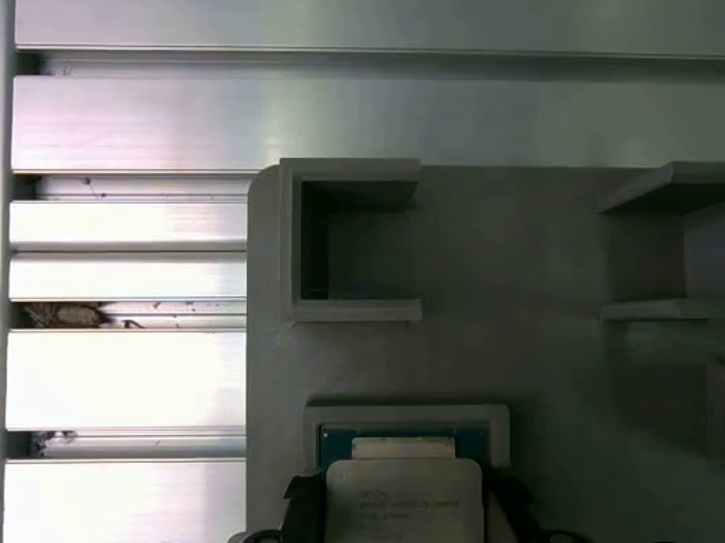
Operator: closest to cam between the cpu at (405, 522) and point (257, 410)?
Robot: The cpu at (405, 522) is closer to the camera.
Operator: closest to cam between point (332, 528) and point (259, 398)?
Robot: Point (332, 528) is closer to the camera.
Operator: how far is it the cpu at (405, 522) to point (257, 410)
Round it.
Robot: It's about 5 centimetres.
Operator: Could you estimate how far point (203, 216) is from the camera? Round it.
Robot: 17 centimetres from the camera.
Operator: If I'm looking through this camera, how far away is point (22, 175)? Round it.
Robot: The depth is 17 centimetres.
Operator: Compute the depth of point (265, 528) in camera coordinates. Round it.
Robot: 16 centimetres or so.
Operator: From where this photo was taken, how far away is point (508, 414)? Round it.
Robot: 15 centimetres or so.
